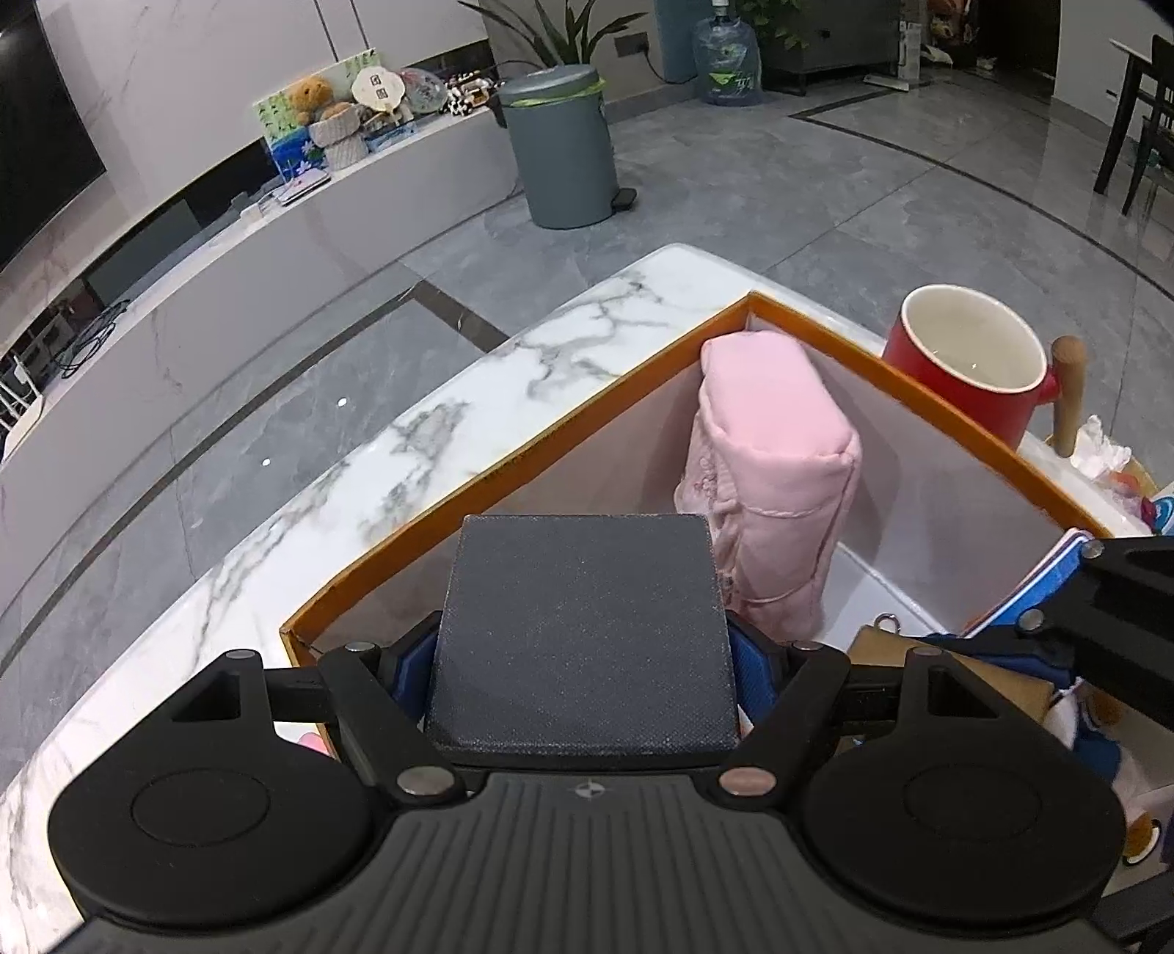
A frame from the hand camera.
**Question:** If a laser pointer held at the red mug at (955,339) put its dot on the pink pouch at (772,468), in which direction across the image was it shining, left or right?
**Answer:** Left

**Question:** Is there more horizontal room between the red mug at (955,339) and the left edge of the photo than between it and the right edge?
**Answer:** Yes

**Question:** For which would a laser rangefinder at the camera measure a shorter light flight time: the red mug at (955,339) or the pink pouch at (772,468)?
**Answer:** The pink pouch

